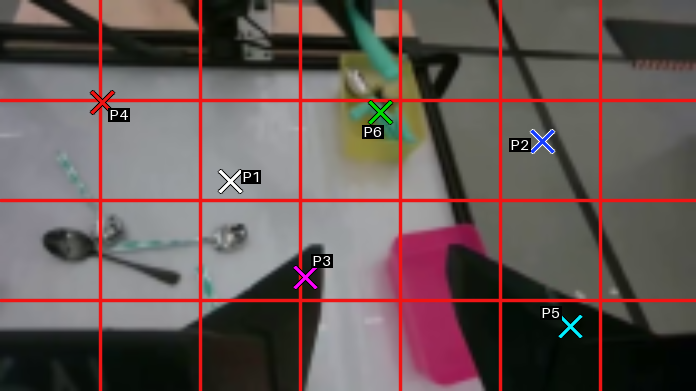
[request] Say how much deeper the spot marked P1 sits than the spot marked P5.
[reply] 18.8 inches
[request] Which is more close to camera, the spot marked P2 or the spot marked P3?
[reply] The spot marked P3
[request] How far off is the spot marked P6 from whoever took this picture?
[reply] 23.4 inches
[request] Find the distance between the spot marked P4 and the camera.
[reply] 22.1 inches
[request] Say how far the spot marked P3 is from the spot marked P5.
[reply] 2.1 inches
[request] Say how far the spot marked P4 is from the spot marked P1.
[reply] 10.0 inches
